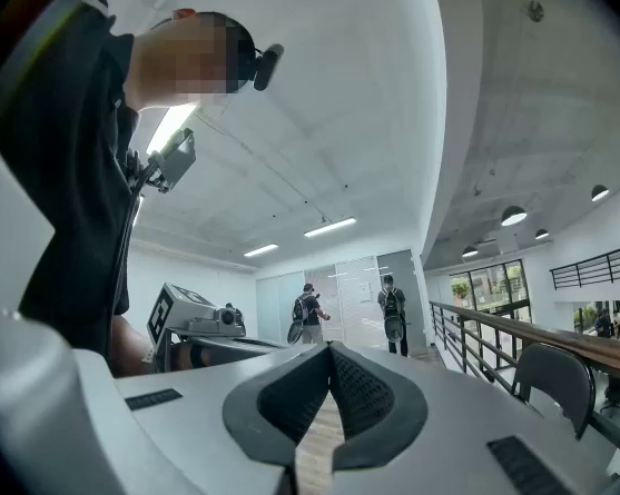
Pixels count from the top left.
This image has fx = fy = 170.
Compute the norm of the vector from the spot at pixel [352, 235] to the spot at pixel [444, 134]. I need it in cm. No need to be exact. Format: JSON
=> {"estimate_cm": 378}
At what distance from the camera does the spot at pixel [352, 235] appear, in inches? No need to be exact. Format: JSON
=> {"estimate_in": 178}
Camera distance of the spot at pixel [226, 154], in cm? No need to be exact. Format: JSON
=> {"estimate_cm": 267}
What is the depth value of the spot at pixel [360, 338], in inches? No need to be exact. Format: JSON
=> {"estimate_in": 149}
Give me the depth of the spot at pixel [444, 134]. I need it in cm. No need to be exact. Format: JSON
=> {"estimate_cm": 78}
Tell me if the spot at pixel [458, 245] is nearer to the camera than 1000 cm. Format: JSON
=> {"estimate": true}
